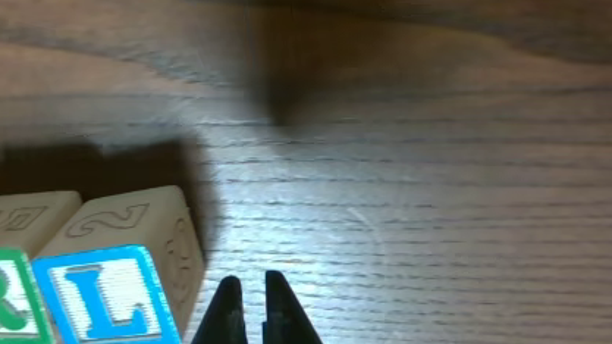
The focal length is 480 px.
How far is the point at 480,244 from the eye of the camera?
13.4 cm

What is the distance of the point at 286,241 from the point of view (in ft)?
0.442

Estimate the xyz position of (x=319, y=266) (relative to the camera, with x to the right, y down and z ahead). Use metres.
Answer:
(0.003, 0.026, 0.138)

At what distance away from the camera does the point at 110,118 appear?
12.1cm

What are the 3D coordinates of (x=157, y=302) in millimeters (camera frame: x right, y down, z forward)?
(-34, 30, 108)

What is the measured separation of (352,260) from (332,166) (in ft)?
0.094

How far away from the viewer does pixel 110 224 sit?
113 mm

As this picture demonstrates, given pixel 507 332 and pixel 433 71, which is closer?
pixel 433 71

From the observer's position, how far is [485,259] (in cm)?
13.6

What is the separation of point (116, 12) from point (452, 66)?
0.082 metres

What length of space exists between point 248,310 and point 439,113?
0.258 feet

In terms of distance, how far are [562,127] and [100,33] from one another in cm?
11.5

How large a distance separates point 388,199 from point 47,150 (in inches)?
3.71

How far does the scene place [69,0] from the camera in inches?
4.29

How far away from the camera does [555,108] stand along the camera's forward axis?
0.391 feet

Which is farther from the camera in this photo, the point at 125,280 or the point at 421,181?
the point at 421,181

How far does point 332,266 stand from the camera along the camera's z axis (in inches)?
5.43

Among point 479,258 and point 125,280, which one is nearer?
point 125,280

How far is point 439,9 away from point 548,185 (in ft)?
0.172

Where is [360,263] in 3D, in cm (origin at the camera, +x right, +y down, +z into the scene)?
(1.4, 2.5, 13.7)

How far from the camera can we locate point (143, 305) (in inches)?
4.27
